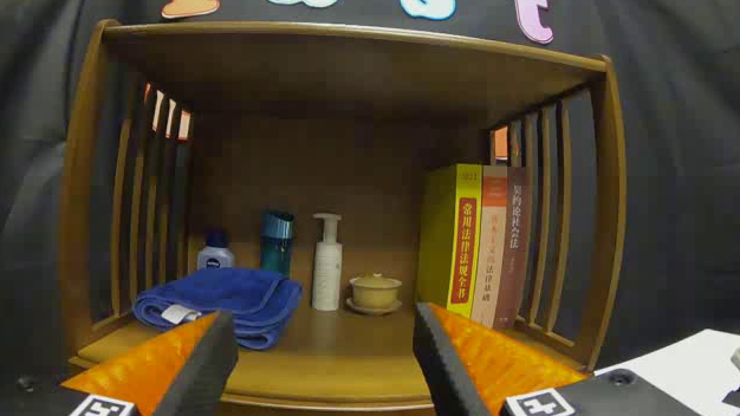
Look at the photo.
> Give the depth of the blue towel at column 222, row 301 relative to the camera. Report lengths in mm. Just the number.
482
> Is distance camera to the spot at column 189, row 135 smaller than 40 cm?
No.
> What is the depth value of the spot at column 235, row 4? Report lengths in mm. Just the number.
992
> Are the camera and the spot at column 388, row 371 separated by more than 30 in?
No.
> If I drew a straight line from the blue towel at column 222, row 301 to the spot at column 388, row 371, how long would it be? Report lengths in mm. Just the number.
239
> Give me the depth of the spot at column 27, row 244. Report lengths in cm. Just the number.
83.4
